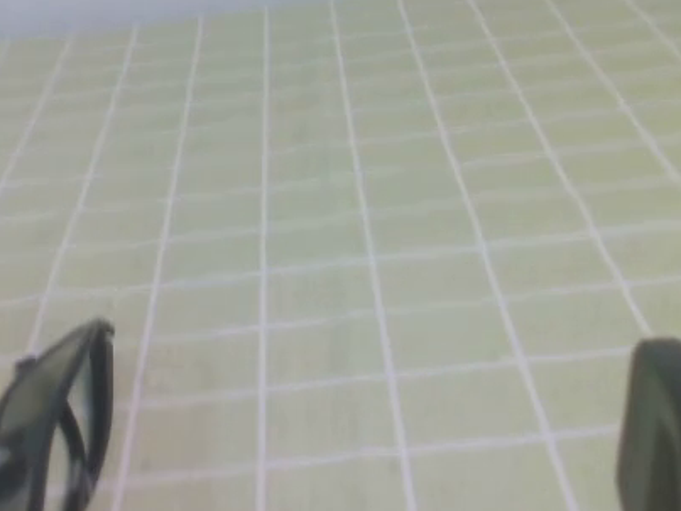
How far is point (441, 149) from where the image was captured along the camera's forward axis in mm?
545

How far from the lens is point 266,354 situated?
417 mm

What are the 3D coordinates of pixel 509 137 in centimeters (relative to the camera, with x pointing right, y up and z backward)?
(9.0, 6.3, -54.7)

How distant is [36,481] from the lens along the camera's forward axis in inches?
13.10

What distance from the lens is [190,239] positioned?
499 millimetres

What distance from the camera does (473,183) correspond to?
1.682 feet

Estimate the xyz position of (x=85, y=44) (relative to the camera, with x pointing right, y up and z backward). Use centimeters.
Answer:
(-18.6, 15.3, -74.1)

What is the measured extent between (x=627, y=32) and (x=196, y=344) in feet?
1.195

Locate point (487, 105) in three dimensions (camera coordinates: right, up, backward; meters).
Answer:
(0.083, 0.085, -0.582)

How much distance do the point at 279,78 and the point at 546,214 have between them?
0.233 meters

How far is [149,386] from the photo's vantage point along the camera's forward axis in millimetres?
408

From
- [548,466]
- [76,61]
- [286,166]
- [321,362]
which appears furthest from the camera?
[76,61]

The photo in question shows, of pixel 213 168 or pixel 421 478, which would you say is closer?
pixel 421 478

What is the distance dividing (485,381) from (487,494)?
2.23 inches

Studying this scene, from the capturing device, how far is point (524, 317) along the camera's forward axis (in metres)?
0.419

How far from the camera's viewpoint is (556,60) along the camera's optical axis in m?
0.623

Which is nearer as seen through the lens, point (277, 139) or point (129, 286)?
point (129, 286)

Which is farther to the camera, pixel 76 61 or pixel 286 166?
pixel 76 61

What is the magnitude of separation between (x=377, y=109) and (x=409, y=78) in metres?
0.042

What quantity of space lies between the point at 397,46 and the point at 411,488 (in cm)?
38.7

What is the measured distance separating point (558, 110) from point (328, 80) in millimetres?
148

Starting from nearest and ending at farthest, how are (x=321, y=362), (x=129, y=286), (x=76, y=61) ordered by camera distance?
(x=321, y=362), (x=129, y=286), (x=76, y=61)

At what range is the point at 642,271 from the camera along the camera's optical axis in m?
0.437
